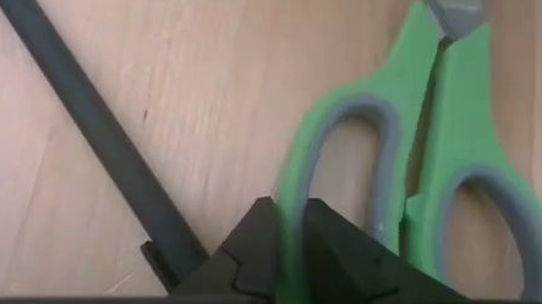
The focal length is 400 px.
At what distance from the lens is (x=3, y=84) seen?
9.4cm

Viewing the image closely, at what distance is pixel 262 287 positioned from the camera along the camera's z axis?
2.46 inches

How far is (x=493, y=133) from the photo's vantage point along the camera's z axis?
0.099 m

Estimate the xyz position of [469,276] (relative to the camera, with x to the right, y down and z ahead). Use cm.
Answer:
(4.5, 2.9, 9.2)

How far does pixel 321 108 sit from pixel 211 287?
55 mm

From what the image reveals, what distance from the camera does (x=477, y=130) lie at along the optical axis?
9.9 centimetres

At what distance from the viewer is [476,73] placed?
10.3 centimetres

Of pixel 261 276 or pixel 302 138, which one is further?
pixel 302 138

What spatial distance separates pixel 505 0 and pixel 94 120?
0.109 meters

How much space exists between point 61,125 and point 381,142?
0.078 m

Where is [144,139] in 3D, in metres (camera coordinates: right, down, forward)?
(-0.030, -0.003, 0.094)

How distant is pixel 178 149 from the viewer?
94mm

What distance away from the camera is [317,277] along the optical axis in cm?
8.4

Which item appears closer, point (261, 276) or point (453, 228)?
point (261, 276)

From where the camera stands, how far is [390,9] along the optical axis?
0.351 ft

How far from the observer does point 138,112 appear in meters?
0.096

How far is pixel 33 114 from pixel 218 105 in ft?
0.147

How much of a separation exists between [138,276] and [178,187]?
22mm

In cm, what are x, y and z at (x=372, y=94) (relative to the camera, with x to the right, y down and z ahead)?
(2.5, -1.4, 10.1)

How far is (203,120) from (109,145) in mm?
23

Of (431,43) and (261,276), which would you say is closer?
(261,276)
